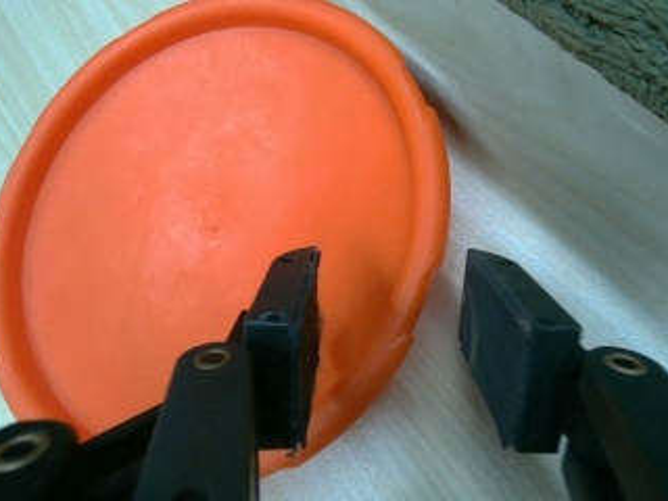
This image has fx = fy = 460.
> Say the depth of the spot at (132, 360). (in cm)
Approximately 13.6 cm.
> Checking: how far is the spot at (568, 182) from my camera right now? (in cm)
12.0 cm.
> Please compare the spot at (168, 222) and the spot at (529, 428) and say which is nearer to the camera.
Closer: the spot at (529, 428)
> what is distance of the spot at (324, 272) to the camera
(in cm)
I'd say 12.8 cm.
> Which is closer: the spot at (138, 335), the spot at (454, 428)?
Should be the spot at (454, 428).
